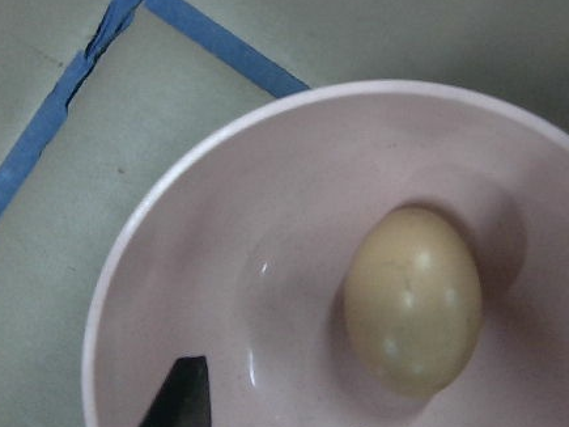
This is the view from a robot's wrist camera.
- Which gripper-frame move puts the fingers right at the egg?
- To touch the egg, the robot must shift its gripper 8 millimeters to the right, 14 millimeters up and 17 millimeters forward.
